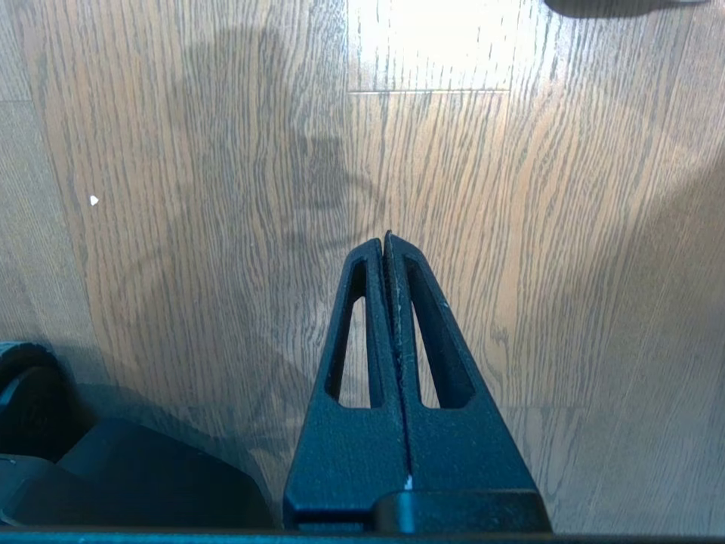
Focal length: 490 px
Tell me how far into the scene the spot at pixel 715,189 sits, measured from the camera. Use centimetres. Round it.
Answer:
approximately 42 cm
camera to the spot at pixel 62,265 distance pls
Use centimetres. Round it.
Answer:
approximately 44 cm
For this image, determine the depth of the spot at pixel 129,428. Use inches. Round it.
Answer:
approximately 18 in
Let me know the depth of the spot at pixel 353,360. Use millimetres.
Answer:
approximately 484 mm
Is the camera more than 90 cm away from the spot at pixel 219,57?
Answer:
no
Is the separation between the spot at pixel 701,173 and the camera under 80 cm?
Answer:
yes
